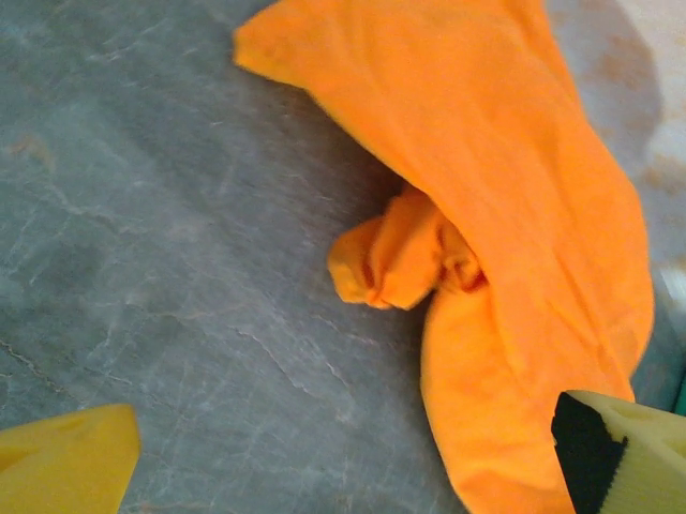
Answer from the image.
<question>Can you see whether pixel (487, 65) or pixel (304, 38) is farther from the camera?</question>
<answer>pixel (487, 65)</answer>
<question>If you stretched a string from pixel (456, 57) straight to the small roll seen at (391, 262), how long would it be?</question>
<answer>17.8 centimetres</answer>
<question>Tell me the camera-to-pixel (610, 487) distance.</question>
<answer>7.6 centimetres</answer>
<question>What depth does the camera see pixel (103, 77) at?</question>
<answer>20.4 centimetres</answer>
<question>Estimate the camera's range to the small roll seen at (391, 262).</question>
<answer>23.9 centimetres</answer>
